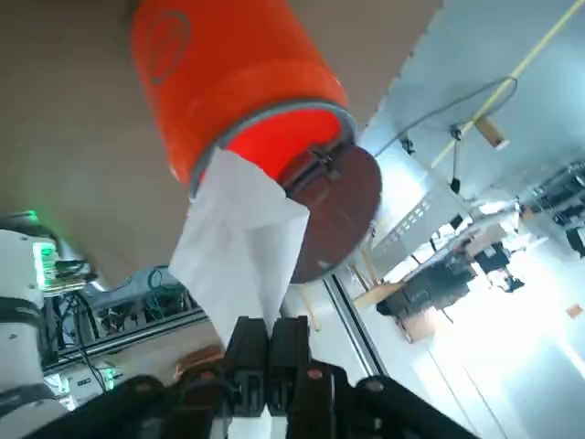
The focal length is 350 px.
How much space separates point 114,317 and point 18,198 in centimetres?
250.7

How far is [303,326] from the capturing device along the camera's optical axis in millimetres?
137

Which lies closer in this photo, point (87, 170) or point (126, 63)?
point (126, 63)

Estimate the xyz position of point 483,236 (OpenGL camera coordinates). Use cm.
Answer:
(120.5, -8.4, -224.6)

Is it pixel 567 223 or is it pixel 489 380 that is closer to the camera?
pixel 489 380

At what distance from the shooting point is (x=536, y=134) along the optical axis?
10.818 ft

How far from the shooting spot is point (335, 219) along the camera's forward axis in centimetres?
32.2

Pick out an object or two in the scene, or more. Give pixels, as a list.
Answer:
- tissue (243, 247)

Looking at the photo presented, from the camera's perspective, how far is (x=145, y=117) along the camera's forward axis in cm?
46.2

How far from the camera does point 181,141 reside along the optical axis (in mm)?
282

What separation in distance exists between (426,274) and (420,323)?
213.8 centimetres

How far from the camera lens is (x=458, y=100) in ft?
7.398

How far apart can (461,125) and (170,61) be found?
267.8cm

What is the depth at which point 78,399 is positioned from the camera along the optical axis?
124.6cm

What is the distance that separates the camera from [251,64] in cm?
26.2

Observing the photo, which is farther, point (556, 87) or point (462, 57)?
point (556, 87)

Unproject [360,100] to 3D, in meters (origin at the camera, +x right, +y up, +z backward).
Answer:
(0.113, 0.213, -0.610)

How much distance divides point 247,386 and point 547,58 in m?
2.919
